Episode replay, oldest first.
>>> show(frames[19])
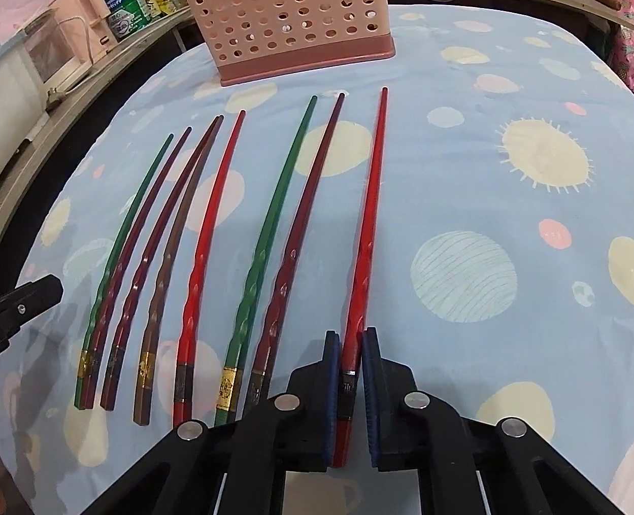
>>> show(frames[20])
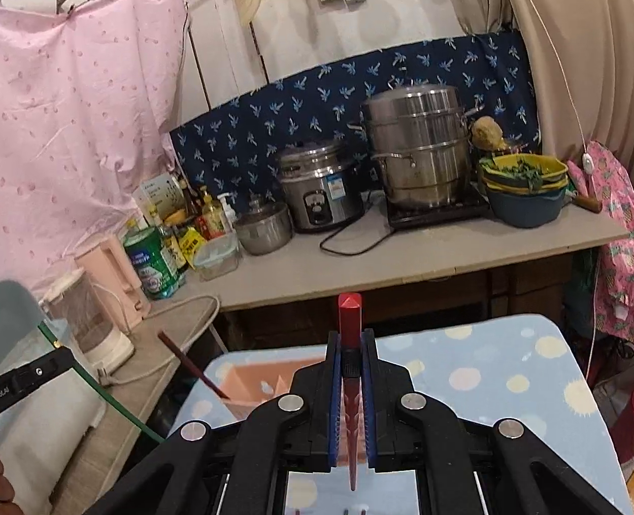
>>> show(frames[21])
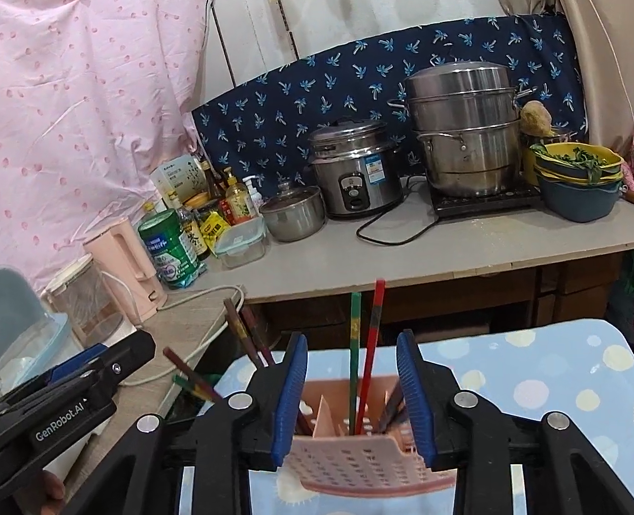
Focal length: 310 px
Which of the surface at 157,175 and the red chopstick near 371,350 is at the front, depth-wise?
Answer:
The red chopstick near 371,350.
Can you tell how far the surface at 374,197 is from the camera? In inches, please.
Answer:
33.1 inches.
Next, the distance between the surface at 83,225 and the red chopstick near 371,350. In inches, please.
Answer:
32.5 inches.
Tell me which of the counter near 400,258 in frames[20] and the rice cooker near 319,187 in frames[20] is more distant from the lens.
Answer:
The rice cooker.
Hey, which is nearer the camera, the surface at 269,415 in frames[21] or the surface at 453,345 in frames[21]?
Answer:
The surface at 269,415 in frames[21].
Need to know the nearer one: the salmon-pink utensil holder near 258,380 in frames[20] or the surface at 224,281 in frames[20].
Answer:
The salmon-pink utensil holder near 258,380 in frames[20].
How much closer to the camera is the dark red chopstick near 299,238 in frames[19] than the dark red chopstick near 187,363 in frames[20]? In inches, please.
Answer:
5.5 inches.
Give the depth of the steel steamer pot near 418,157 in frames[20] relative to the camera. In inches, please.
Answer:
28.4 inches.
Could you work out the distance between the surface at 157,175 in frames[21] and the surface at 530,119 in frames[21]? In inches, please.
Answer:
47.2 inches.
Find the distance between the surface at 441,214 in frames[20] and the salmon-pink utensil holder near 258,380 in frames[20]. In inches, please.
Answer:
24.9 inches.
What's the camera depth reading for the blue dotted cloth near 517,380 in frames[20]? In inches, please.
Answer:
14.0 inches.
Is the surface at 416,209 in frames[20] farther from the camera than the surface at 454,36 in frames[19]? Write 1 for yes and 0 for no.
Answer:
1
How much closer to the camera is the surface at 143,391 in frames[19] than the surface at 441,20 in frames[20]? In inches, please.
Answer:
29.9 inches.
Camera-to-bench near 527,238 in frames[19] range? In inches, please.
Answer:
5.1 inches.
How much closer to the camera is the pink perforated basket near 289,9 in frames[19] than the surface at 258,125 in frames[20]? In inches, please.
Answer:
35.8 inches.
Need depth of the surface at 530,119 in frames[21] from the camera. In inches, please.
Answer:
25.1 inches.
